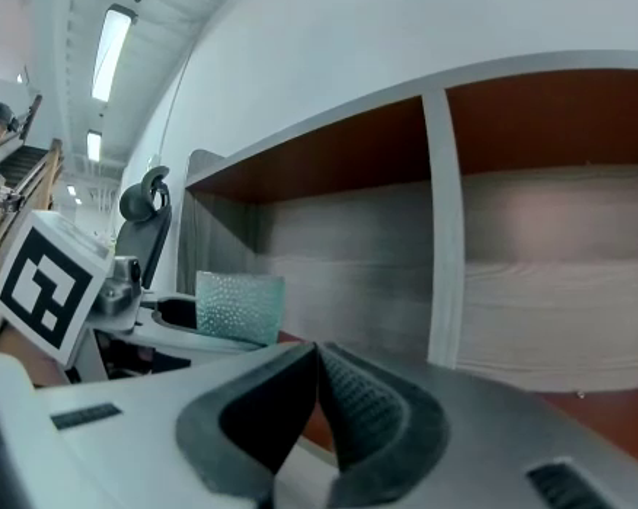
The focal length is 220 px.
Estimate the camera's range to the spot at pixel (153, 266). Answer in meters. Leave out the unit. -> 0.493
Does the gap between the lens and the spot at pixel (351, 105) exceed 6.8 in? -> no
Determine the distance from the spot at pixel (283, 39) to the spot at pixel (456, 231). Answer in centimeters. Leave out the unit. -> 59.0
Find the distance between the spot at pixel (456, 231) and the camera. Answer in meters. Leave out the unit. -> 0.080
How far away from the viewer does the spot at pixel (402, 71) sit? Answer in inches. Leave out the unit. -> 8.6
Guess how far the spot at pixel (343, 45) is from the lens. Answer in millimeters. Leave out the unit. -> 274
